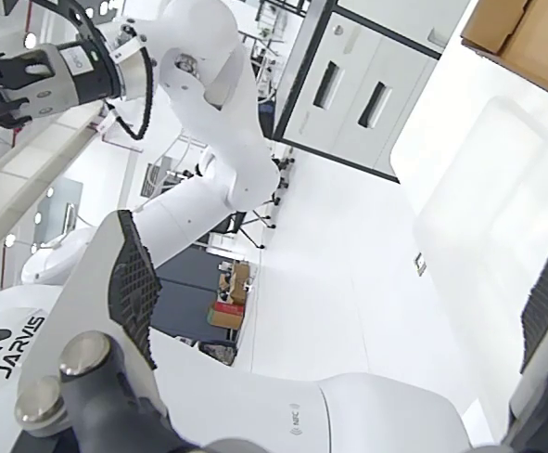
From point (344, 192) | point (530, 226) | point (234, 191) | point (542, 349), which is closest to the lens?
point (542, 349)

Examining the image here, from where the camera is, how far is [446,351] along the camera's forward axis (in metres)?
1.800

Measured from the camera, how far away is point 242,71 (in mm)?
524

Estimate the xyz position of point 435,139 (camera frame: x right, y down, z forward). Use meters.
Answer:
(0.279, -0.153, 0.762)

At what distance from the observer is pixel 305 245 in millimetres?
4344

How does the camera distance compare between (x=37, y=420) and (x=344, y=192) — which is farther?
(x=344, y=192)

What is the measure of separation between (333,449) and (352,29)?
900mm

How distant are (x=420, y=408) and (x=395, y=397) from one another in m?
0.035

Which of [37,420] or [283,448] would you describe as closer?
[37,420]

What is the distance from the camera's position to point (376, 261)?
9.005 ft

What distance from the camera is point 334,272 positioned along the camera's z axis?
3.477 meters

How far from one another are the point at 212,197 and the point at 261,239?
5468 mm

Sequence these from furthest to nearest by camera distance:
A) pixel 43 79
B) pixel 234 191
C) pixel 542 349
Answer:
pixel 234 191, pixel 43 79, pixel 542 349

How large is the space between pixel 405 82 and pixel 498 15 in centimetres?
56.3

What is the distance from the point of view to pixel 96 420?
0.073 meters

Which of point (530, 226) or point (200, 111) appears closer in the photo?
point (530, 226)

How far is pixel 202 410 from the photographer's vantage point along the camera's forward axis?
1.601 ft

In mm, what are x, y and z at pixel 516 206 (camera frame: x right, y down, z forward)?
(283, -20, 490)

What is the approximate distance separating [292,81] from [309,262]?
3.070 metres

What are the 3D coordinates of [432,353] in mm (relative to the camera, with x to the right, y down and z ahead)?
(668, 567, 1902)

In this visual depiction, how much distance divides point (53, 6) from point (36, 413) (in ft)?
1.470

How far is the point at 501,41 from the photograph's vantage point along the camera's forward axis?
0.593 meters

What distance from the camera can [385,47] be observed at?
42.04 inches
